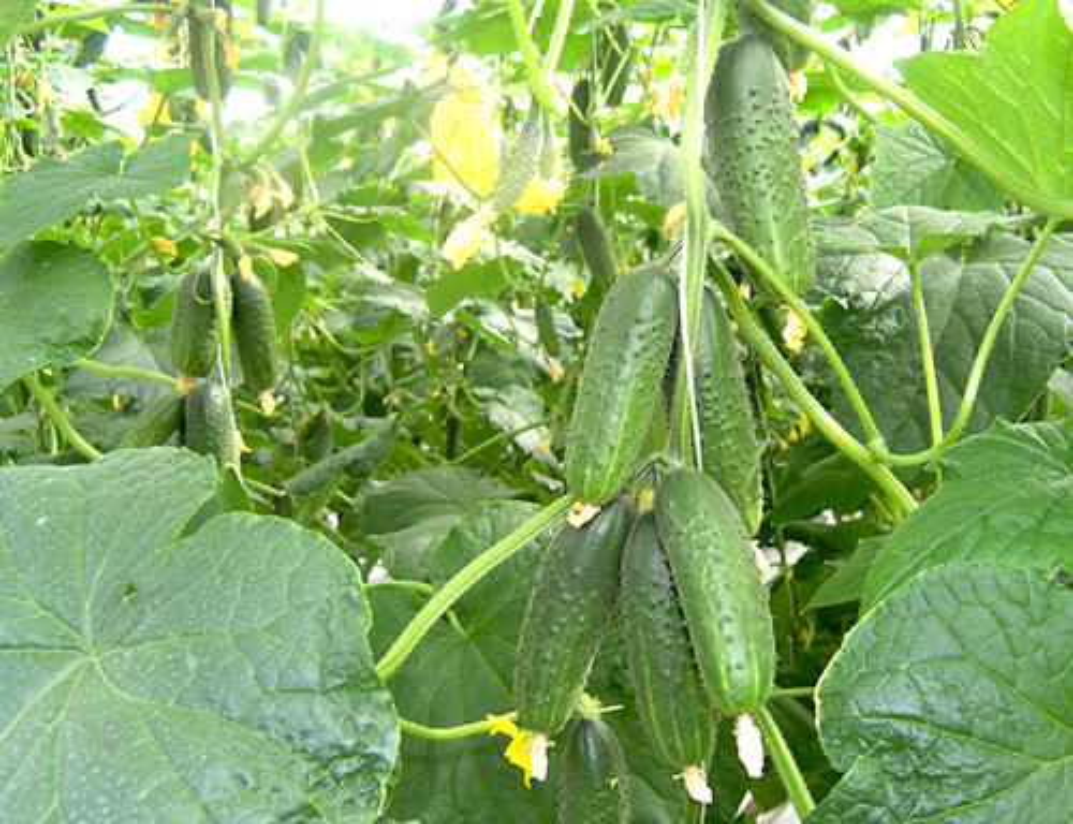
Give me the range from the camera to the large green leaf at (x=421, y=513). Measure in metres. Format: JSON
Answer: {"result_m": 1.32}
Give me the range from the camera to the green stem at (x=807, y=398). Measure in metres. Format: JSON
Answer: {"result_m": 0.78}
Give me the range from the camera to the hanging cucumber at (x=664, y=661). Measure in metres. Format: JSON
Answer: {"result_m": 0.70}
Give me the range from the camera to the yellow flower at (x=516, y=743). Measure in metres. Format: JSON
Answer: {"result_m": 0.76}
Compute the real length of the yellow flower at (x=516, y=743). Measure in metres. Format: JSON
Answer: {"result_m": 0.03}
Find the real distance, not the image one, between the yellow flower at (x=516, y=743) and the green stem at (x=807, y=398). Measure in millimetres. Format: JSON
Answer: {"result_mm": 180}
